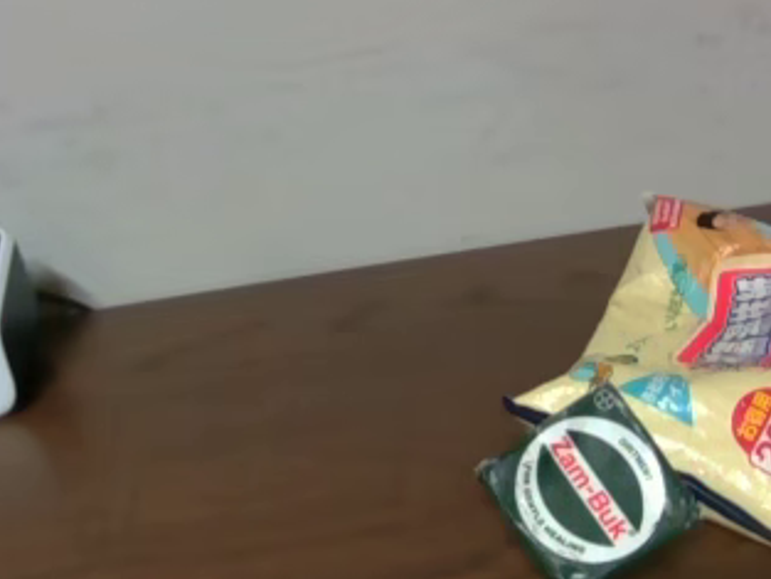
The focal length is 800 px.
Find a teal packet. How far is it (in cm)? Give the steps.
Pixel: (587, 489)
Edge pixels: (542, 422), (635, 561)
Size in the image = √((635 - 542)² + (561 - 422)²) = 167 px
Physical size ≈ 6.3 cm
Depth = focal length × physical size / size in the image = 800 × 6.3 / 167 = 30.2 cm
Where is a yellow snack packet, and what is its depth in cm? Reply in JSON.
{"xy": [722, 328], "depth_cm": 39.4}
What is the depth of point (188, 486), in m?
0.412
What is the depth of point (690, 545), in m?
0.331
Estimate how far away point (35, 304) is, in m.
0.576
